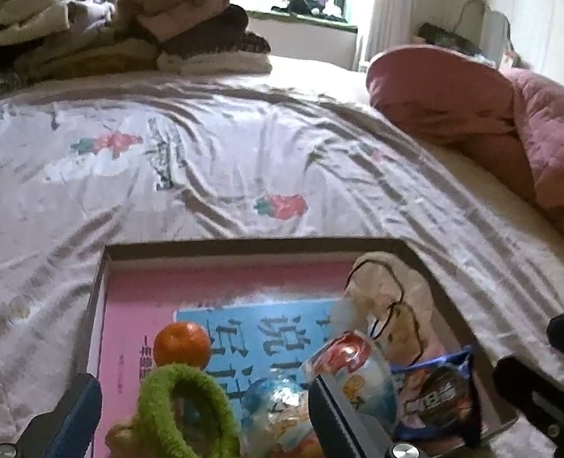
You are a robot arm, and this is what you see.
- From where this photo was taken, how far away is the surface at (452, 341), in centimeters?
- 29.1 cm
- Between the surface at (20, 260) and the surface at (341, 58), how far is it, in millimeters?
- 3016 mm
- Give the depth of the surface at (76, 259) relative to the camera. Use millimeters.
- 303 mm
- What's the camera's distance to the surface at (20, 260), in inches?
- 11.2 in
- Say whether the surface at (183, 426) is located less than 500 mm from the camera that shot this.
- yep
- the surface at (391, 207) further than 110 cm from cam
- nope
